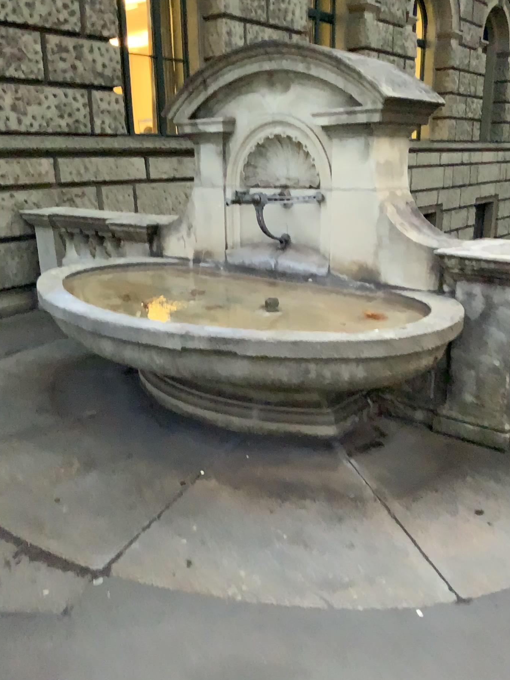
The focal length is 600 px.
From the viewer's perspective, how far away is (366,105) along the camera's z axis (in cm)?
328

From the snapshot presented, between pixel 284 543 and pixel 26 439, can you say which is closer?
pixel 284 543

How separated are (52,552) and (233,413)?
135 centimetres

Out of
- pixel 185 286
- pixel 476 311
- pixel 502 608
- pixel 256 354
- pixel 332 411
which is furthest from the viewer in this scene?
pixel 185 286

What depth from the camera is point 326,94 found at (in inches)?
137

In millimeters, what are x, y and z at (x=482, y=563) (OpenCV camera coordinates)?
(905, 889, 2382)

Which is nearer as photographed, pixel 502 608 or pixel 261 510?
pixel 502 608

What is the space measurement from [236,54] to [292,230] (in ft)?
3.81

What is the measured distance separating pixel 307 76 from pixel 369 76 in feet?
1.43

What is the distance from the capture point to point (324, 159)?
3683 millimetres

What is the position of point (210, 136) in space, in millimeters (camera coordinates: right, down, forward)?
(-312, -1441, 4223)

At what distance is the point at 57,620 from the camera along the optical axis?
2.14 m

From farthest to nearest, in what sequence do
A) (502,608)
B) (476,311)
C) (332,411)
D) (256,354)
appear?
(332,411) > (476,311) > (256,354) > (502,608)

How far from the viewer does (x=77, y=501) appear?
9.40ft

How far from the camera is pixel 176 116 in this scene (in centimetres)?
420

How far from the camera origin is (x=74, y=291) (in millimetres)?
4400

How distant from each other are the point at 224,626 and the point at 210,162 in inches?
125

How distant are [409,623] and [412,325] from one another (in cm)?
130

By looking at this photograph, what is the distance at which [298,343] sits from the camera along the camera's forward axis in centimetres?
268

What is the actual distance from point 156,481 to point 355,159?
6.94 ft

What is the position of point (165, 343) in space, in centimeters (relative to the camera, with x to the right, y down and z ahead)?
(-43, 1, 285)

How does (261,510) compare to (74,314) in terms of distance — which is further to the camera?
(74,314)

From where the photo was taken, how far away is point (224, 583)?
2305mm
